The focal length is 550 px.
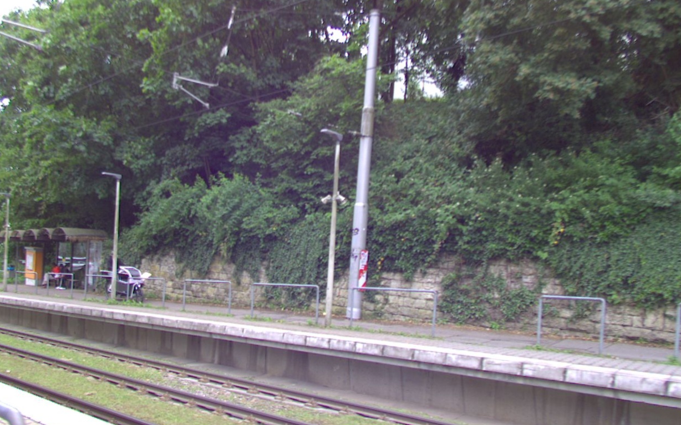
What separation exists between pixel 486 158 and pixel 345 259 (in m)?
4.39

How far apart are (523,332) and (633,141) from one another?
15.1 ft

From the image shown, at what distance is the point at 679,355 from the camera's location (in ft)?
31.1

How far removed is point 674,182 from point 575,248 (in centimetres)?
201

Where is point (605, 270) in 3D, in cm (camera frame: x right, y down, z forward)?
(509, 110, 1112)

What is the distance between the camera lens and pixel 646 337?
417 inches

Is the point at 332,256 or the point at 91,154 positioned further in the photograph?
the point at 91,154

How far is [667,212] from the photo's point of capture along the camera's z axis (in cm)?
1079

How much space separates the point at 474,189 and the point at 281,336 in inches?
227

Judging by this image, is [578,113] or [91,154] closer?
[578,113]

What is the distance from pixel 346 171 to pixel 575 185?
650cm

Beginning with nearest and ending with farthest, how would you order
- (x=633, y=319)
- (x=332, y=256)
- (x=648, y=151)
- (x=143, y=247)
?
(x=633, y=319) < (x=648, y=151) < (x=332, y=256) < (x=143, y=247)

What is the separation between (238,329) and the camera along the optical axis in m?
11.9

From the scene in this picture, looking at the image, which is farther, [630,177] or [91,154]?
[91,154]

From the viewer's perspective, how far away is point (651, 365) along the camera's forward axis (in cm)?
847

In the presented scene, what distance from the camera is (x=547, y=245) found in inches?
468

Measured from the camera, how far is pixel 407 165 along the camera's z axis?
1505 cm

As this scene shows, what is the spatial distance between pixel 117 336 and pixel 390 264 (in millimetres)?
8540

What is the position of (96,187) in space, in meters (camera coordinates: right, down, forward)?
(-10.06, -1.01, 22.20)

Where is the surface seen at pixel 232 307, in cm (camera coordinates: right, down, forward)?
(-345, 294, 1722)

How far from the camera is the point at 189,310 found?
16864mm

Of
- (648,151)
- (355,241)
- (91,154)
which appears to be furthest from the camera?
(91,154)

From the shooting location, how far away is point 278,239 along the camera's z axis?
16.4 metres
